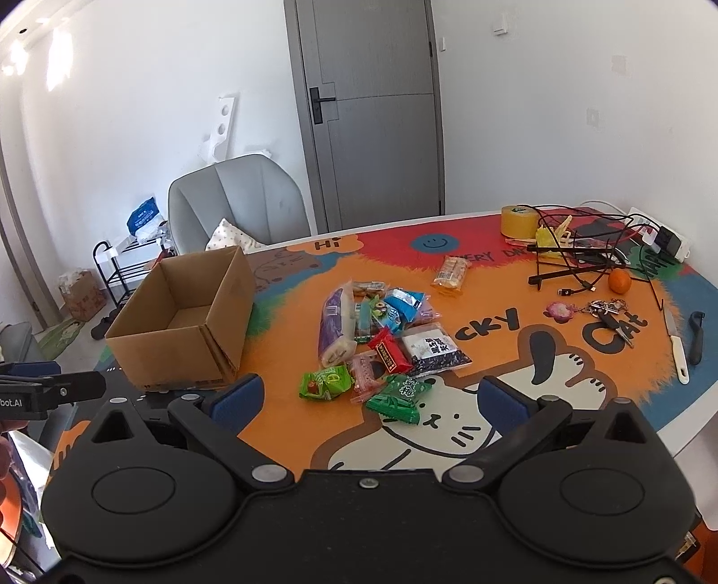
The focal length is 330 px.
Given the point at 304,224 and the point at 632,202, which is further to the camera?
the point at 304,224

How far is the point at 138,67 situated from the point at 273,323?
217.3 centimetres

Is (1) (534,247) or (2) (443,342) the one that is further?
(1) (534,247)

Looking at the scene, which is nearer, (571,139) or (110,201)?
(571,139)

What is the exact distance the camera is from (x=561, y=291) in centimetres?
45.7

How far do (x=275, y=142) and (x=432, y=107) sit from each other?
1004 mm

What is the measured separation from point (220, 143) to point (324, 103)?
0.66 m

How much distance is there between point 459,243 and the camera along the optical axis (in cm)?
63.5

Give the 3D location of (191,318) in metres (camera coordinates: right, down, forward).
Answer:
(-0.291, 0.037, 0.495)

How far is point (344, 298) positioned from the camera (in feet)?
1.46

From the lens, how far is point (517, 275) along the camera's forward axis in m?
0.52

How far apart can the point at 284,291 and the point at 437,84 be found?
1.89 meters

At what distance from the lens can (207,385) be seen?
1.204ft

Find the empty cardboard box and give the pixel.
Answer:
[189,324]

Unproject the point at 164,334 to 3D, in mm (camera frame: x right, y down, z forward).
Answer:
(-223, 41, 316)

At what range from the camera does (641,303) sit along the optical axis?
413mm

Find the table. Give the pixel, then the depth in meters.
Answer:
(494,292), 0.485 meters

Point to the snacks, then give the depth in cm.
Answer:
[382,342], 38.7 cm

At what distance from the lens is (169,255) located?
6.220 feet

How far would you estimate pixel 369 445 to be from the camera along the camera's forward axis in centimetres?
30.1
